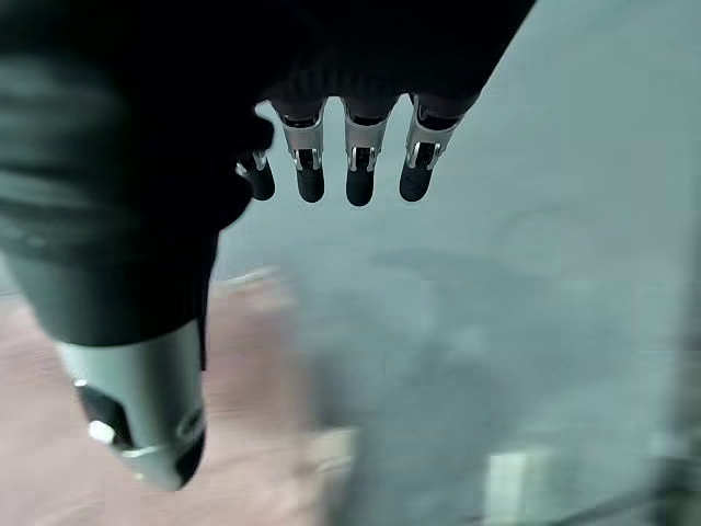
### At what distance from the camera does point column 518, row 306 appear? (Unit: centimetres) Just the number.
37.7

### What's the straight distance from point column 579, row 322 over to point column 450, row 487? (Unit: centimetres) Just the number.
23.9

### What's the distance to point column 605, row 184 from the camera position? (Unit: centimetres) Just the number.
39.9

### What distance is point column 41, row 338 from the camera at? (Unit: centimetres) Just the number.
19.3

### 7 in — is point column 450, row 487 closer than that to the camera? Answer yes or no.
no

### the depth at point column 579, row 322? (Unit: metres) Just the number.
0.407

